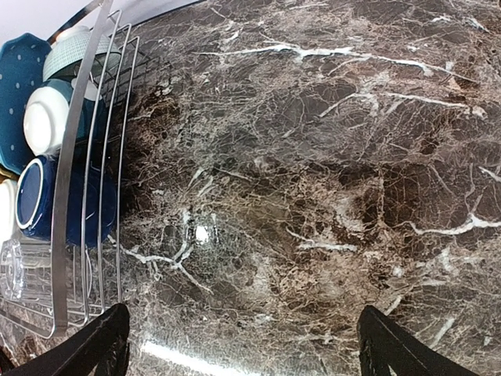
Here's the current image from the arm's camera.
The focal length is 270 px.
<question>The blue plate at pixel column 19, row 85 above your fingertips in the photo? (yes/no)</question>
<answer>yes</answer>
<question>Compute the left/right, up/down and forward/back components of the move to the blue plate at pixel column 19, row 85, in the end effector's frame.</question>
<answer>0.269 meters left, 0.100 meters up and 0.195 meters forward</answer>
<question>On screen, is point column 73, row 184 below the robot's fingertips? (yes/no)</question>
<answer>no</answer>
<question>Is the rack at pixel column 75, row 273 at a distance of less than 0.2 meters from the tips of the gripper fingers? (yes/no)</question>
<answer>no</answer>
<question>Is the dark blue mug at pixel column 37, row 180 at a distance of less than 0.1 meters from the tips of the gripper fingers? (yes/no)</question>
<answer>no</answer>
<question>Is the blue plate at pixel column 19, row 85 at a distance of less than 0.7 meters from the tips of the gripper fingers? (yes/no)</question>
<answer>yes</answer>
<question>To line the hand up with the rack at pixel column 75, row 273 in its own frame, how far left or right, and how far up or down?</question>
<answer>0.229 meters left and 0.148 meters down</answer>
